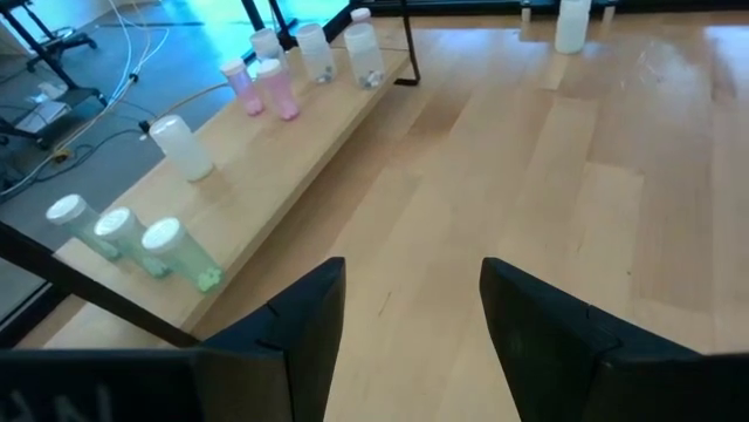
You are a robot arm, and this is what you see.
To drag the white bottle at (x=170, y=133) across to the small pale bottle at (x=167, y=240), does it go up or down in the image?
Down
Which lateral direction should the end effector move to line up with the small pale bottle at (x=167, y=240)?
Left
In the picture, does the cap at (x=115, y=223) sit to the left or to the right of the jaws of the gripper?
Left
